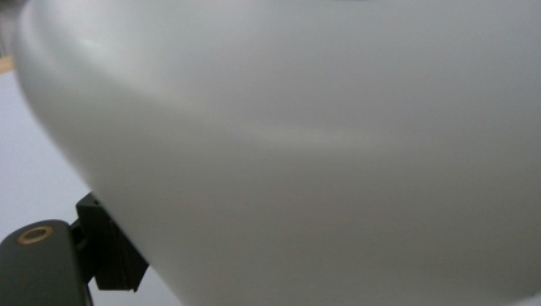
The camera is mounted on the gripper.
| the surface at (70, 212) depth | 0.162 m |
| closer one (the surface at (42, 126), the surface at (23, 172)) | the surface at (23, 172) |
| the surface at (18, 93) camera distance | 0.248 m |
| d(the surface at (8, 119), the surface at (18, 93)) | 0.037 m |
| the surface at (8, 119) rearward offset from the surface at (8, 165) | 0.034 m |
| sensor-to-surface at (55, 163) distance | 0.188 m |
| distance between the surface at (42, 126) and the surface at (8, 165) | 0.038 m |
